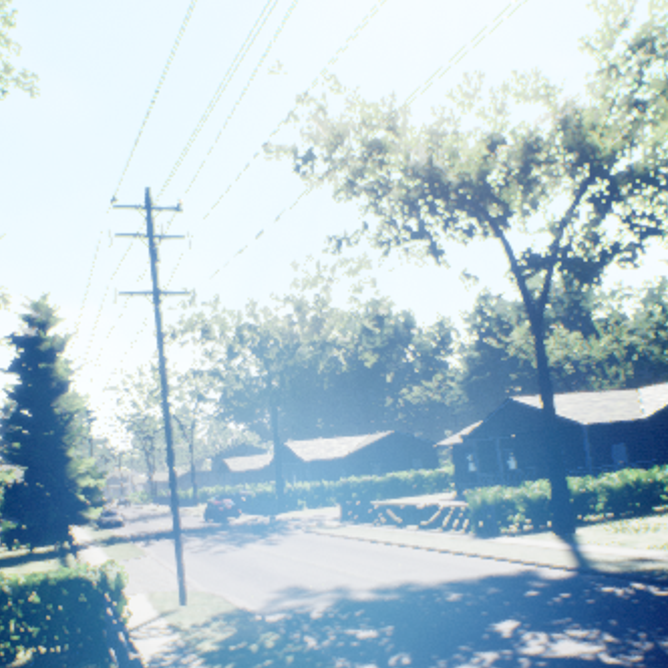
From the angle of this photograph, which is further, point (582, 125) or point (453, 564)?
point (582, 125)

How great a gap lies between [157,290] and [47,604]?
9.08 meters

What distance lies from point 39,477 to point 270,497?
73.9 feet

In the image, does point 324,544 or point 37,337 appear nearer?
point 324,544

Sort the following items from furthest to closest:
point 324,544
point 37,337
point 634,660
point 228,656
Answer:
point 37,337
point 324,544
point 228,656
point 634,660

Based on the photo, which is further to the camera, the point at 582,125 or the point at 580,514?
the point at 582,125

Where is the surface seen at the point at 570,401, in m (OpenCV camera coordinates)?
(14.43, 4.45, 41.48)

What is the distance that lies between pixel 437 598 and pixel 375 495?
1817 inches

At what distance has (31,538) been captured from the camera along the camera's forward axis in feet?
122

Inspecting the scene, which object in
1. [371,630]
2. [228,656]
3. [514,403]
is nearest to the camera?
[228,656]

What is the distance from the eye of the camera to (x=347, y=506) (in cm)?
3845

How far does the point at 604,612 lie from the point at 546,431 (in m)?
13.7

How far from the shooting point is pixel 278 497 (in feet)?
179

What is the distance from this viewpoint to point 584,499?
95.8 feet

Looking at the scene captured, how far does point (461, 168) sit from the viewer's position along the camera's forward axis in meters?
27.8

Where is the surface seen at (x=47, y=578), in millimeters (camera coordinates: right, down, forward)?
(-6174, 5232, 12687)

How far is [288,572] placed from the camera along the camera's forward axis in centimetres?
2132

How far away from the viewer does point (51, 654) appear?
1279 cm

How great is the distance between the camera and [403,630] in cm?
1274

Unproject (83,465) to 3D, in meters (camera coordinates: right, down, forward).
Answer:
(-16.05, 8.41, 38.82)

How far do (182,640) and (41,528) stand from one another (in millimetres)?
27478

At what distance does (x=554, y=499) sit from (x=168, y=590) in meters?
15.3

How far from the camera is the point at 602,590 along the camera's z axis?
1508 cm
